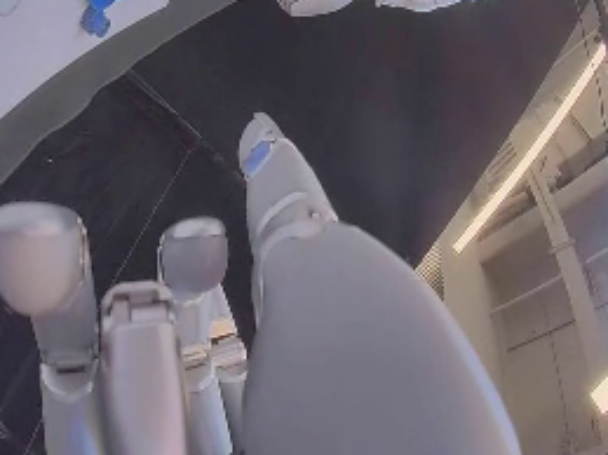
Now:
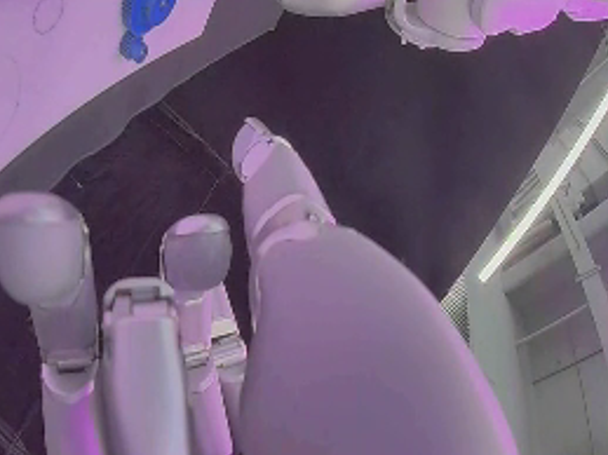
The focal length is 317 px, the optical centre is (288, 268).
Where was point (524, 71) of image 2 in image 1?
[500, 44]
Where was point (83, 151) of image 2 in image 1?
[49, 125]
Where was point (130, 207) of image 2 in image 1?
[101, 180]
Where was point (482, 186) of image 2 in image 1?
[455, 156]
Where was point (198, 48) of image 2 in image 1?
[163, 18]
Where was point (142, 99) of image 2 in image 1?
[107, 72]
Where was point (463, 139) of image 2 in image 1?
[437, 109]
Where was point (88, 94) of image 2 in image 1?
[51, 70]
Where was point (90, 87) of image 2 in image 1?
[53, 63]
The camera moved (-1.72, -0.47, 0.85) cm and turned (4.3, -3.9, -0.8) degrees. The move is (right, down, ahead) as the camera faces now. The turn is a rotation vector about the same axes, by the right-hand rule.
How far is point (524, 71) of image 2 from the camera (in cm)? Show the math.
Match in image 1: (500, 44)
Lens distortion: too large to triangulate
Estimated depth ~ 92.9 cm
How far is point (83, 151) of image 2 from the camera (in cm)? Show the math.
Match in image 1: (49, 125)
Lens distortion: too large to triangulate
Estimated depth ~ 27.9 cm
